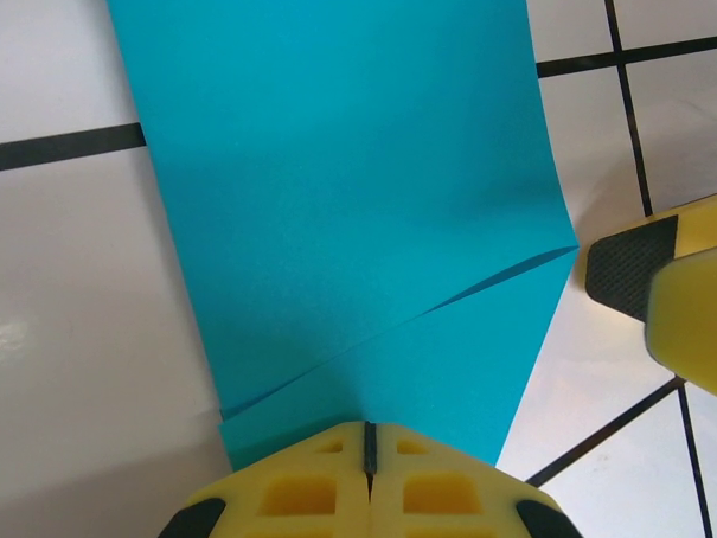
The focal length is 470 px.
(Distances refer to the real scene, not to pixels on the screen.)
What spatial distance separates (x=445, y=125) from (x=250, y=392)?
0.07m

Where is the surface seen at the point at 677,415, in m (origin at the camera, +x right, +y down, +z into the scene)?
(0.101, 0.046, 0.145)

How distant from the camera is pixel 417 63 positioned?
103mm

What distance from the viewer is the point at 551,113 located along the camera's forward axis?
121mm

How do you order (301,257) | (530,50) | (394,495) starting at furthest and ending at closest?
(530,50), (301,257), (394,495)

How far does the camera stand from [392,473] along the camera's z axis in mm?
71

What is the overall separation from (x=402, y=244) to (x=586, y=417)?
0.246 ft

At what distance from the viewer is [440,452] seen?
7.7 cm

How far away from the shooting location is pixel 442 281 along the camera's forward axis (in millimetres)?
105

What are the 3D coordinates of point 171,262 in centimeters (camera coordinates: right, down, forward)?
(-3.2, -0.1, 8.1)

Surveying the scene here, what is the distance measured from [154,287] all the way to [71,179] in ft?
0.07

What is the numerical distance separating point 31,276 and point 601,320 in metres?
0.13

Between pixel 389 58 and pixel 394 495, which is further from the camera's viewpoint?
pixel 389 58

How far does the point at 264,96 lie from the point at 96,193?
1.34 inches

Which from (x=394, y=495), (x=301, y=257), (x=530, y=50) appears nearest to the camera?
(x=394, y=495)

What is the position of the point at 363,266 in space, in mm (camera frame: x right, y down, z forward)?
(1, -1, 97)

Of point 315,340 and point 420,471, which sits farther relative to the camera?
point 315,340

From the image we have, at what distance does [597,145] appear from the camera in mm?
129

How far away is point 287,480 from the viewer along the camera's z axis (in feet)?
0.23

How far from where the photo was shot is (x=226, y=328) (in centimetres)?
8.4

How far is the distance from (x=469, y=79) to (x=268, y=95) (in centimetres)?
4.9

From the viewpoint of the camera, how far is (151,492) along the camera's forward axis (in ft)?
0.26
